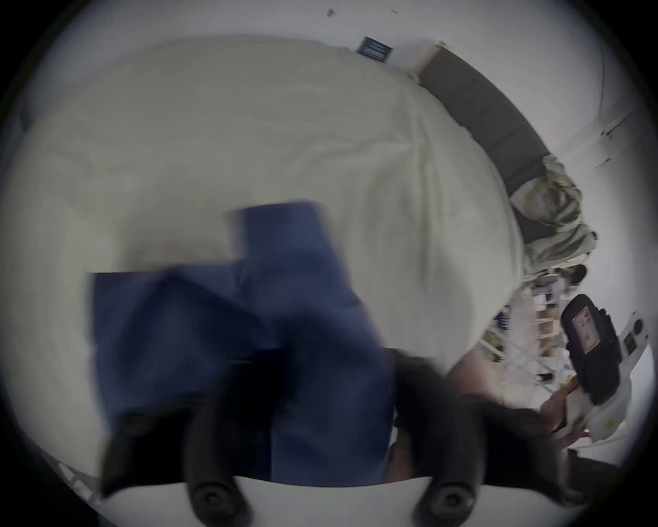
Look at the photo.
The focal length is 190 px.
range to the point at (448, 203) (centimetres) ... 31.6
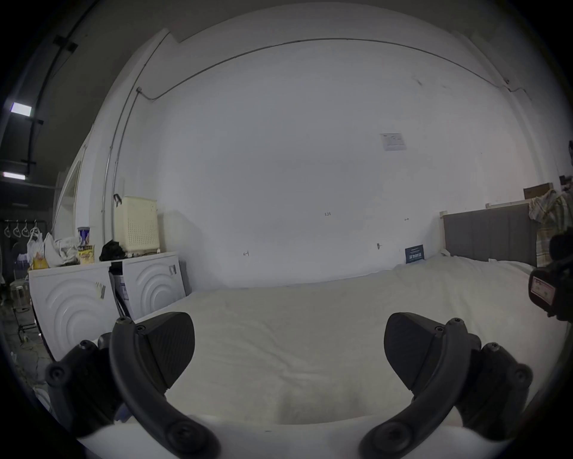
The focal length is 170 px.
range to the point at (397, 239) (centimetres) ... 109.3
